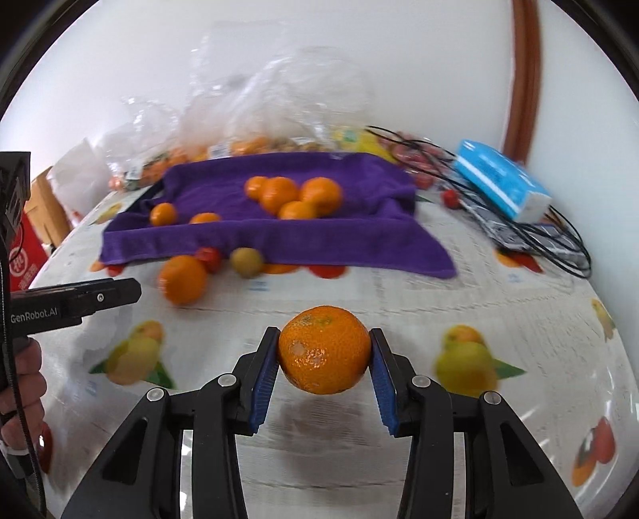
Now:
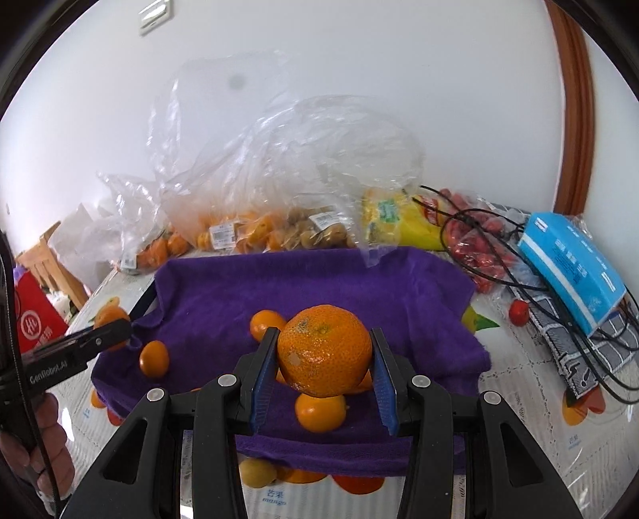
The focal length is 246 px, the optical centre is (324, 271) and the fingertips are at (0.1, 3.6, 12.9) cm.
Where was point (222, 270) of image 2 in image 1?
[220, 169]
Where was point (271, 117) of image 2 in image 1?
[274, 63]
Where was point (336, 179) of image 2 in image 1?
[314, 110]
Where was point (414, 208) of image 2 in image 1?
[371, 137]
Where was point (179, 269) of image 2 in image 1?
[183, 171]
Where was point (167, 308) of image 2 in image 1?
[174, 193]
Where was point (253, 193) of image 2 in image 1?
[251, 118]
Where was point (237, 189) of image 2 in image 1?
[239, 113]
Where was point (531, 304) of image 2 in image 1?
[461, 194]
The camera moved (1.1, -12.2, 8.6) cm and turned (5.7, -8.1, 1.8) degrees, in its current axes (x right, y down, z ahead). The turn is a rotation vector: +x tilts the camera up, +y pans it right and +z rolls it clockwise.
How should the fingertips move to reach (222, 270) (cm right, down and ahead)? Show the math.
Same point in image 1: (220, 169)
Lens distortion: too large to triangulate
Depth by eye: about 29.1 cm
Right of the camera: about -12.8 cm
Down from the camera: about -0.2 cm
Offset = (right, down, depth) - fingertips = (-12.8, -0.2, 29.1) - (0.1, 3.6, 12.9) = (-12.9, -3.8, 16.2) cm
Would closing now pinch that exact spot? no
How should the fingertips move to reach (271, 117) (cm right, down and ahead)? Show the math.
Same point in image 1: (274, 63)
Lens distortion: too large to triangulate
Depth by eye: about 19.6 cm
Right of the camera: about -5.0 cm
Down from the camera: about -14.7 cm
Offset = (right, down, depth) - fingertips = (-5.0, -14.7, 19.6) - (0.1, 3.6, 12.9) = (-5.1, -18.3, 6.7) cm
Would closing now pinch that exact spot? no
